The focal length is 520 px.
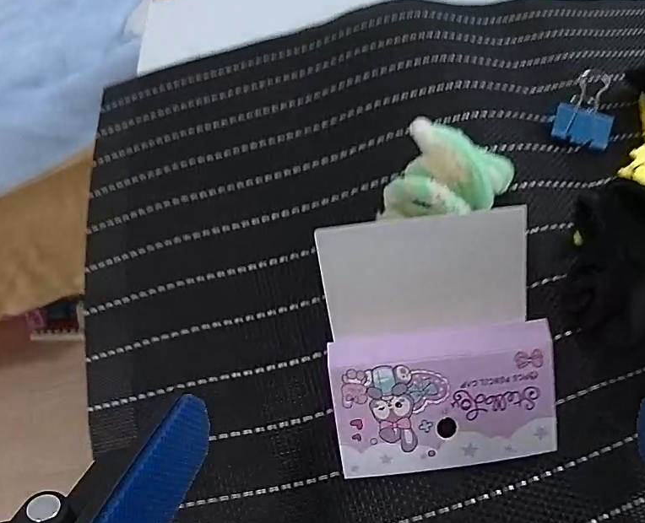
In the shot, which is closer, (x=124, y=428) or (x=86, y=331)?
(x=124, y=428)

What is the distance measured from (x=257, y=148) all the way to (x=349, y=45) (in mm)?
75

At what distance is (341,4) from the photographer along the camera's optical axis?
275 millimetres

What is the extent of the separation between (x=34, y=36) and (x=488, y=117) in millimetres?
461

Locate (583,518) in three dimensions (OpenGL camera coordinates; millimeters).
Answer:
(75, -79, -128)

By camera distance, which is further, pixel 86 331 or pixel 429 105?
pixel 429 105

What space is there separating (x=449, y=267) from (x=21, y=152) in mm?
409

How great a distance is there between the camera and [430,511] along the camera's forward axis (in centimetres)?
13.9

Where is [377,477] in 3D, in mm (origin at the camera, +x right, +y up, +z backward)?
(15, -66, -148)

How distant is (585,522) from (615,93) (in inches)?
7.79

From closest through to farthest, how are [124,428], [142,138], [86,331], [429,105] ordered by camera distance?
1. [124,428]
2. [86,331]
3. [429,105]
4. [142,138]

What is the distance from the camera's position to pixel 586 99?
21.5 cm

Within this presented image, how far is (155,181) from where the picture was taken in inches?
8.82

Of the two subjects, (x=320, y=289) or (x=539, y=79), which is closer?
(x=320, y=289)

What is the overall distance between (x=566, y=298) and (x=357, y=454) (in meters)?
0.080

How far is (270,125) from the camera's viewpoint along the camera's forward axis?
229 millimetres

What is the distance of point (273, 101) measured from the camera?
23.7 cm

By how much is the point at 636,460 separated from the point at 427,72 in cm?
18.6

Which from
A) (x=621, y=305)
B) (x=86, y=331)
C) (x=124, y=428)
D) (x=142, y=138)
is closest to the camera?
(x=621, y=305)

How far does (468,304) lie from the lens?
0.151 meters

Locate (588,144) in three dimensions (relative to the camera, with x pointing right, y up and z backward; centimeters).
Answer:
(11.3, 5.1, -19.9)

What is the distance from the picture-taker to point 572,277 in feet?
0.490

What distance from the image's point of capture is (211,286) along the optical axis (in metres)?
0.192
